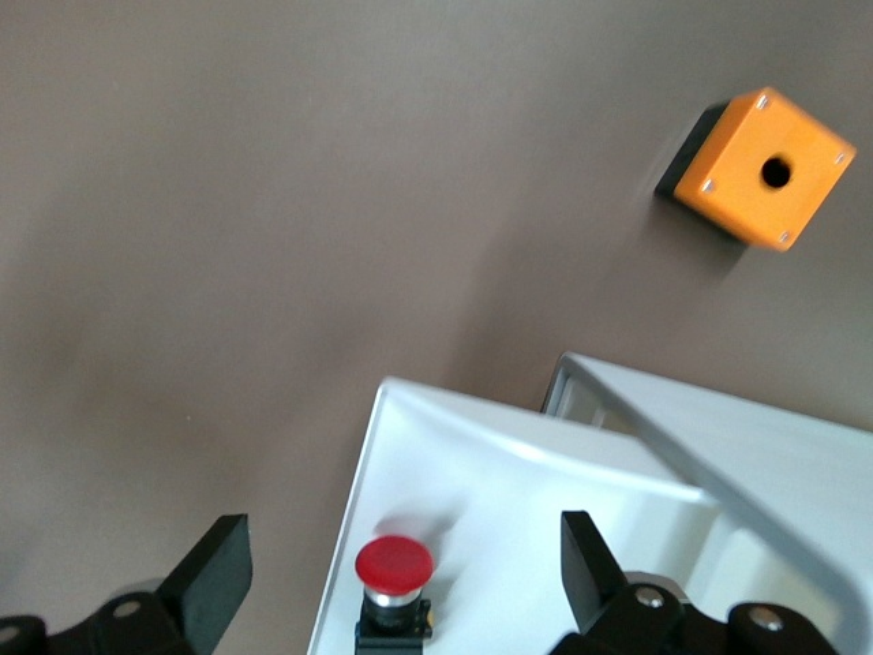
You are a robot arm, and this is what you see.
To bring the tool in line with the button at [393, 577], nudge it left.
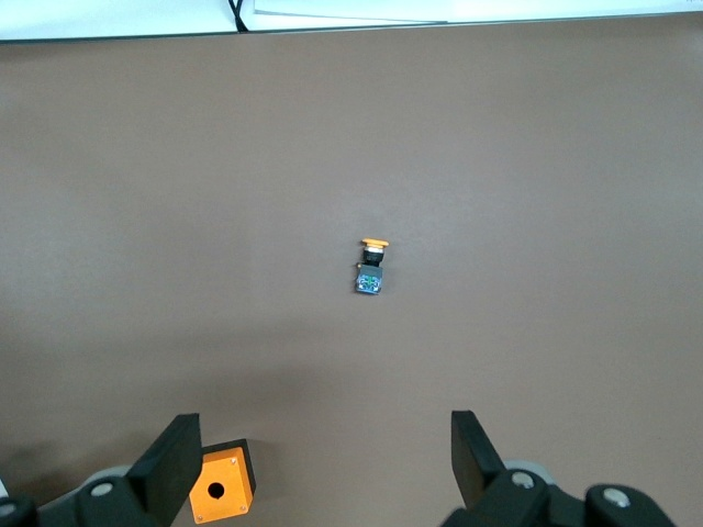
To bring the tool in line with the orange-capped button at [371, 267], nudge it right.
